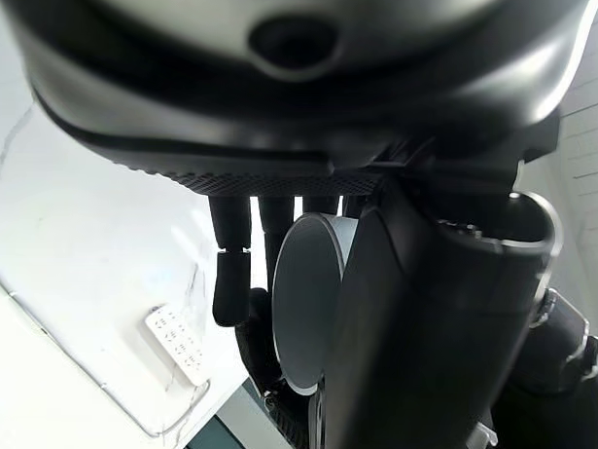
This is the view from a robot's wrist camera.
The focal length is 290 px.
Q: From this vantage point, how far off is the surface at (75, 279)?
A: 0.639 meters
Q: Check if the surface at (513, 385) is closer to camera than the surface at (48, 303).
A: Yes
Q: Depth of the surface at (350, 86) from the viewer?
A: 0.052 meters
Q: Taking depth into account, what's the distance between the surface at (160, 243) and the surface at (75, 279)?
A: 0.182 meters
Q: Depth to the surface at (14, 233), please.
A: 0.601 meters
Q: depth from camera for the surface at (52, 165)
A: 0.660 meters
Q: Work out how far the surface at (160, 243) is from the camera's viewpoint.
A: 0.746 meters
